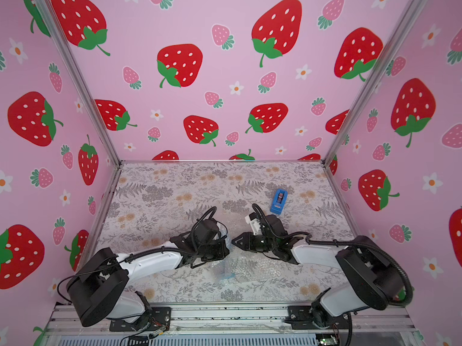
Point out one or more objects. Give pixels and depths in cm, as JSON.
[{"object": "blue plastic wine glass", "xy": [222, 271], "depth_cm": 79.4}, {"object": "aluminium base rail", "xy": [192, 326], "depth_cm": 74.5}, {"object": "blue tape dispenser", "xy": [279, 198], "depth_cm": 102.6}]
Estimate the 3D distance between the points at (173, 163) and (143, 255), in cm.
78.5
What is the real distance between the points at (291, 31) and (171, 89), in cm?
50.8
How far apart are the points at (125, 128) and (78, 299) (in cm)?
85.8
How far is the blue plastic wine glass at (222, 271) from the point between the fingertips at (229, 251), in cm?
7.6
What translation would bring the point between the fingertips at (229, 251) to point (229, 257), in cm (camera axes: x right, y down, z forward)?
0.5, 4.1, 5.4
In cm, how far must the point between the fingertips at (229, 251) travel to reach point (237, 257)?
8.0
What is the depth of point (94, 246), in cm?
94.7
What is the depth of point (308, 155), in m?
1.265
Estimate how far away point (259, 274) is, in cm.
84.8
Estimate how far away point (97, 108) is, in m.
1.013
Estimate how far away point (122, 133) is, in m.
1.113
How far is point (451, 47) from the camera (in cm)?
62.3
